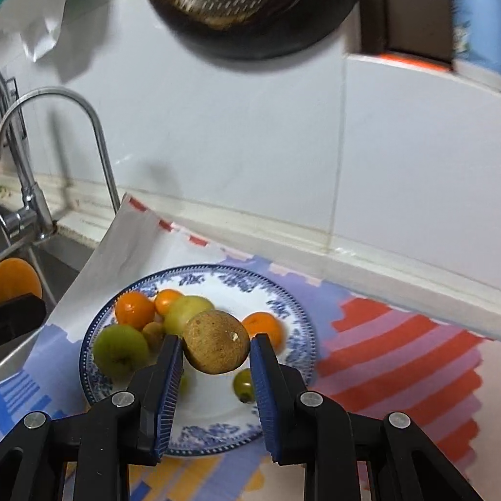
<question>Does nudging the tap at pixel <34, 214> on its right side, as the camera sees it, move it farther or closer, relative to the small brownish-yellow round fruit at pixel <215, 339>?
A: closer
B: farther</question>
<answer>B: farther</answer>
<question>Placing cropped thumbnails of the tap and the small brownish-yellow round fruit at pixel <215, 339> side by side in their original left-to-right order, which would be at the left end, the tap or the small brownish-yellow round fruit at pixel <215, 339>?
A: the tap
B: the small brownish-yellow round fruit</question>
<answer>A: the tap</answer>
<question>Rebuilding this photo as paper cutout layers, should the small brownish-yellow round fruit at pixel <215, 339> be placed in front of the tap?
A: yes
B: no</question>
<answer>A: yes</answer>
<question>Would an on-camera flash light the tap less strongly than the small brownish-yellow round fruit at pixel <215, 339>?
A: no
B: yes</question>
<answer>B: yes</answer>
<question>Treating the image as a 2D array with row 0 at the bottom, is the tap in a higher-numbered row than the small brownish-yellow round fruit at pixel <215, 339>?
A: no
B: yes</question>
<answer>B: yes</answer>
